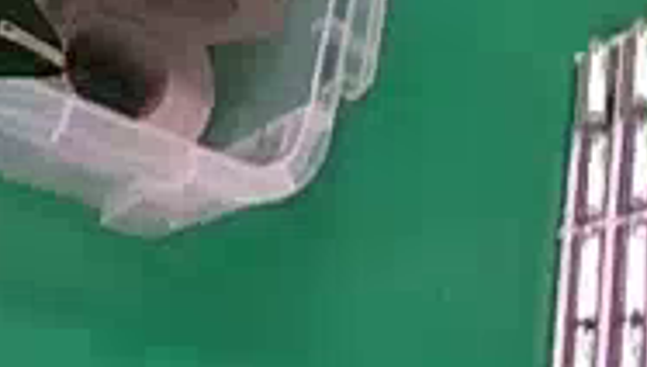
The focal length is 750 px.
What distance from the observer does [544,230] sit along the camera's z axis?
59.3 cm

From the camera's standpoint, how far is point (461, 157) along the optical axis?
563 mm

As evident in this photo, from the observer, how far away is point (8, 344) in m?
0.375

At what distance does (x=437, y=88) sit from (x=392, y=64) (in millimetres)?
42

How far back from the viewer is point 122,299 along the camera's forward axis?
0.408 m

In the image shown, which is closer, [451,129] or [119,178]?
[119,178]

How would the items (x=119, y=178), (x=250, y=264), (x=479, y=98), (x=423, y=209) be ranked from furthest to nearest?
(x=479, y=98), (x=423, y=209), (x=250, y=264), (x=119, y=178)

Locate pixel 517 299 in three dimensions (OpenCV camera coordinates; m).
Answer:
(0.150, 0.089, 0.561)

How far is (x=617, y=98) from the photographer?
58.5cm

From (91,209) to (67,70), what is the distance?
2.86 inches

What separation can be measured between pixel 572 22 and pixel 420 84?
0.200 metres

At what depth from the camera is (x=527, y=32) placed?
0.632 meters

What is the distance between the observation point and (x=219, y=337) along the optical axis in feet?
1.416

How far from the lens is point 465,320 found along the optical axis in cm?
53.0

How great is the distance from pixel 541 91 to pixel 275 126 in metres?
0.348

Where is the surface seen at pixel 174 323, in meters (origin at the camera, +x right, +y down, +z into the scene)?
(-0.082, 0.079, 0.420)

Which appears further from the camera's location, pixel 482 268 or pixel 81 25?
pixel 482 268
